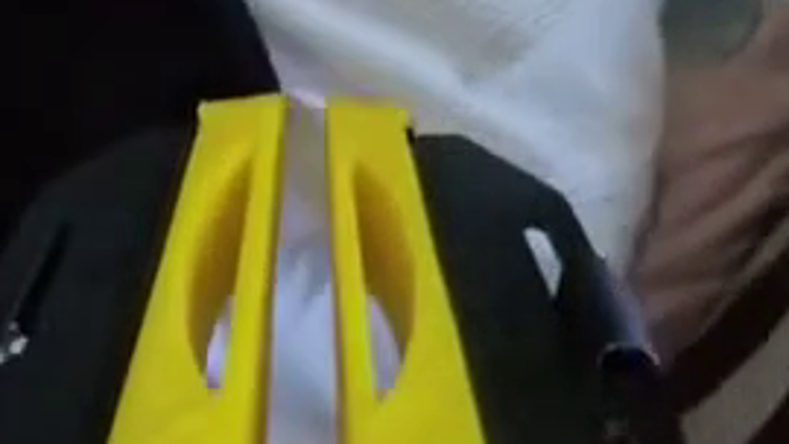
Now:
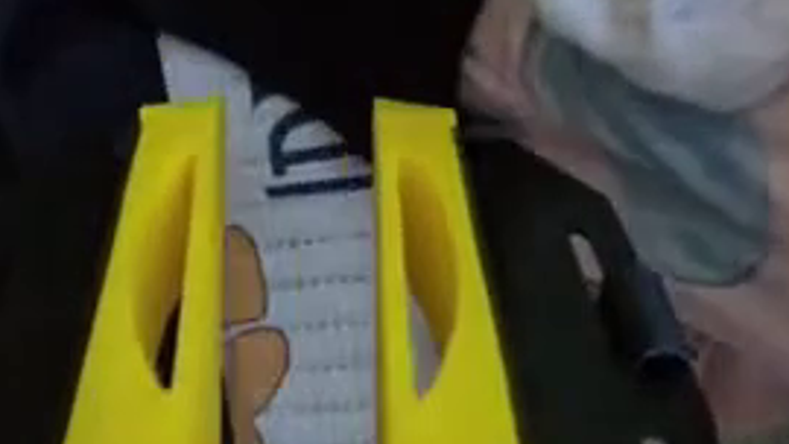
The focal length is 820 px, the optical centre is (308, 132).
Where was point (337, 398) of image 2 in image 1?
out of view
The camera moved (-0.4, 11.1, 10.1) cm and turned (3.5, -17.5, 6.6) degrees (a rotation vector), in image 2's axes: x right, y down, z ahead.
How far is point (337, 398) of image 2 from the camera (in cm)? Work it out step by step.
In image 1: out of view, so can't triangulate
Depth ≈ 22.6 cm
